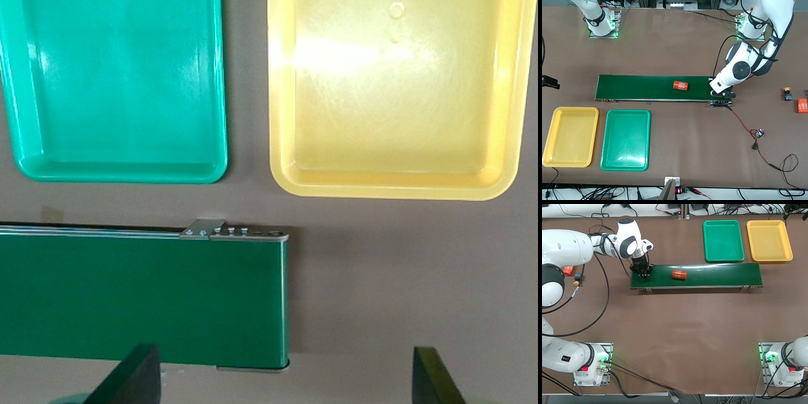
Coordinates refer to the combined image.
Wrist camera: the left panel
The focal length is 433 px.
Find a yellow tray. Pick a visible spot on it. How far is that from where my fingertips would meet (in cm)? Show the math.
Where the fingertips would meet: pixel (290, 358), depth ~ 16.4 cm
Yellow tray: pixel (406, 65), depth ~ 46.2 cm
Ahead = object depth - fingertip depth = 46.2 - 16.4 = 29.8 cm
Right of the fingertips ~ 10.4 cm
Down from the fingertips ~ -20.5 cm
Straight-line distance = sqrt(ahead**2 + right**2 + down**2) = sqrt(29.8**2 + 10.4**2 + (-20.5)**2) = 37.6 cm
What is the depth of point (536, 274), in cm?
50.5
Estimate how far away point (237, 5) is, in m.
0.460
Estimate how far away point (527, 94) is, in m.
0.459
